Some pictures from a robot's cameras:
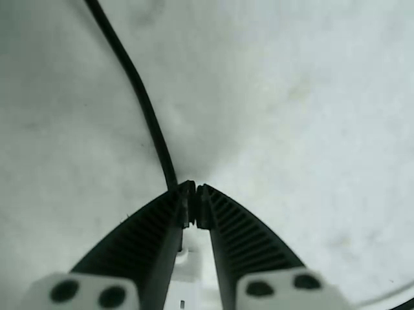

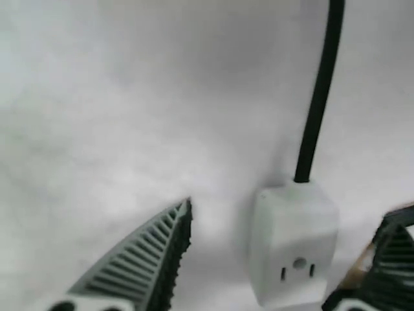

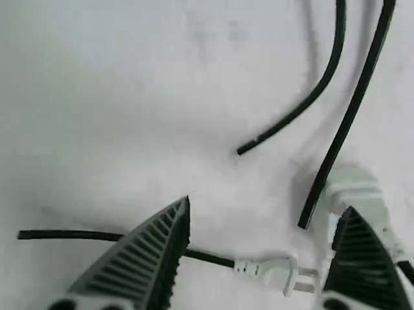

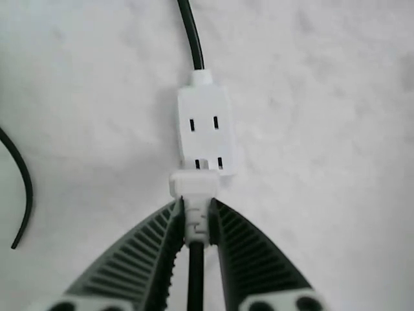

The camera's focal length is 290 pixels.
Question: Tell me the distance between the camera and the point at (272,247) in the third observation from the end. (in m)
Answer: 0.101

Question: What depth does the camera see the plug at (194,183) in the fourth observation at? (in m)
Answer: 0.131

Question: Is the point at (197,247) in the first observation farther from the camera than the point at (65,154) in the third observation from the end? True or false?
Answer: True

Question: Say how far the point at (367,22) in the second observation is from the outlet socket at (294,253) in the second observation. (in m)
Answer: 0.080

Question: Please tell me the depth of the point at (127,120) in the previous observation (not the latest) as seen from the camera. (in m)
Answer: 0.152

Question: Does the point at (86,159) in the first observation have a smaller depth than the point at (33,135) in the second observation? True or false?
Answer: False

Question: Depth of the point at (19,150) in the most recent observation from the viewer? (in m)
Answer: 0.171

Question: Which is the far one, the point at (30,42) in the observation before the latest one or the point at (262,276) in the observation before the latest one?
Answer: point at (262,276) in the observation before the latest one

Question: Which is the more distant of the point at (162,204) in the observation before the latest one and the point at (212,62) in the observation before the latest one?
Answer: point at (162,204) in the observation before the latest one

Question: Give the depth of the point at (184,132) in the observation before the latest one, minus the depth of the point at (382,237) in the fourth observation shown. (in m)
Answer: -0.035

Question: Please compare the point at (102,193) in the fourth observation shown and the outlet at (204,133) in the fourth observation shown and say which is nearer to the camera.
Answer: outlet at (204,133) in the fourth observation shown

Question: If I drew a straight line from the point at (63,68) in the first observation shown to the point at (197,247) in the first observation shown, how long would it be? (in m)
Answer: 0.109

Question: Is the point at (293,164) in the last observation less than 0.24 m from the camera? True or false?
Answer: True

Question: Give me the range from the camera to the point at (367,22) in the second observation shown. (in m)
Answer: 0.095

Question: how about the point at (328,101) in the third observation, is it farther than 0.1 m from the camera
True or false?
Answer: True

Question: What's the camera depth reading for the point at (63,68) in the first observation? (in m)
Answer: 0.118

